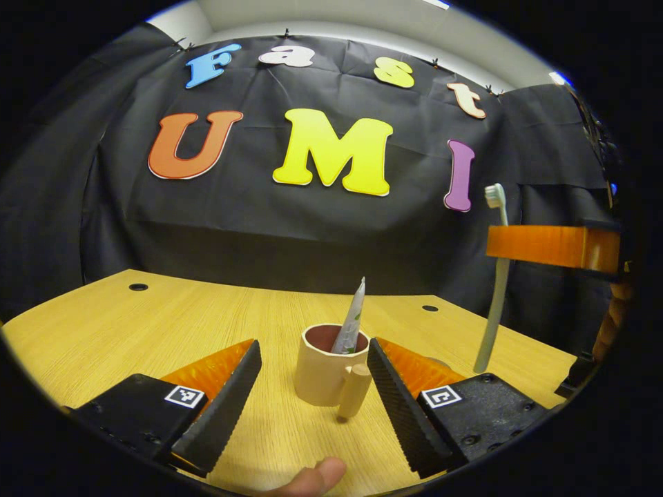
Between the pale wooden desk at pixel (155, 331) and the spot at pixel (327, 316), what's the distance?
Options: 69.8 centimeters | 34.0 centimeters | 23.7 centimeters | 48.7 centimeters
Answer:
34.0 centimeters
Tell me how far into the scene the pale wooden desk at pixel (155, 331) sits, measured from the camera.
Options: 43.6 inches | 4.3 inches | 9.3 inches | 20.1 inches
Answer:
9.3 inches
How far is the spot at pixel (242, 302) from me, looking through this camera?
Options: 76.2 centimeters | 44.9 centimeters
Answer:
44.9 centimeters
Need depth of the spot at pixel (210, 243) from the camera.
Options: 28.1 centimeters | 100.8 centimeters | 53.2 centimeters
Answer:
53.2 centimeters
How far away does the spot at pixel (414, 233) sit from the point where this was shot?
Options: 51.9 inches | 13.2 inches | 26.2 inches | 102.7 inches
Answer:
26.2 inches
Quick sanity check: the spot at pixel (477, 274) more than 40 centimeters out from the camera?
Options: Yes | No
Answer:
Yes
